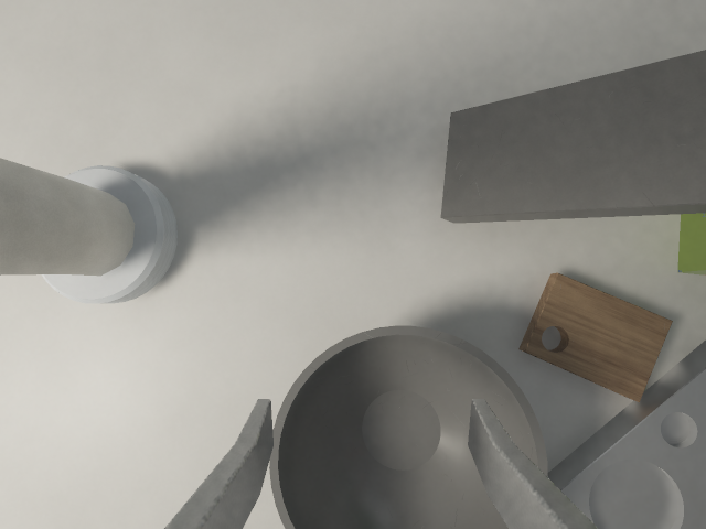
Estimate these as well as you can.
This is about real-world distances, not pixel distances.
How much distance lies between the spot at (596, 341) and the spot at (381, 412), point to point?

About 13.4 cm.

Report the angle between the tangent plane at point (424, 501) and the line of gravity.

About 51°.

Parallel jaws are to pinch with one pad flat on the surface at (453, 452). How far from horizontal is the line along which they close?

About 56°.

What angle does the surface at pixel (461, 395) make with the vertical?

About 49°.

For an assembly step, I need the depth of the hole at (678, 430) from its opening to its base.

About 0.6 cm.

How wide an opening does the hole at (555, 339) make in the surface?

About 1.5 cm.

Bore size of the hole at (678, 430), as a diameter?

About 1.9 cm.

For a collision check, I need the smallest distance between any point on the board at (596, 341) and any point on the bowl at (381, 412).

About 3.4 cm.

